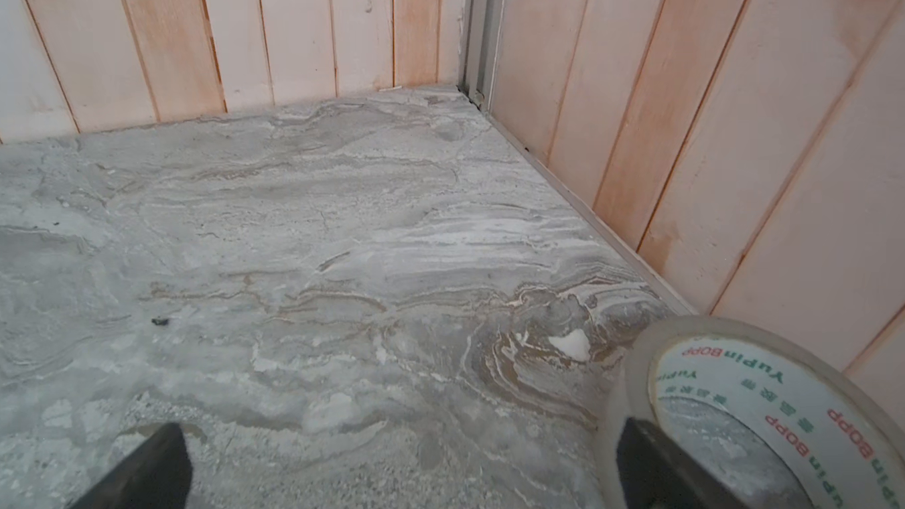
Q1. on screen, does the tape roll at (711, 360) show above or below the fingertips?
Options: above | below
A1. above

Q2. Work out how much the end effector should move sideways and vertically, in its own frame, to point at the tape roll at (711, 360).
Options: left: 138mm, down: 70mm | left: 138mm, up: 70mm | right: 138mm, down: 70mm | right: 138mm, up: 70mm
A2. right: 138mm, down: 70mm

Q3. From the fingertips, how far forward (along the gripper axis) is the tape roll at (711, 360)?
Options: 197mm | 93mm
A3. 93mm

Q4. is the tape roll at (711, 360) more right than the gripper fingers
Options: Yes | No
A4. Yes

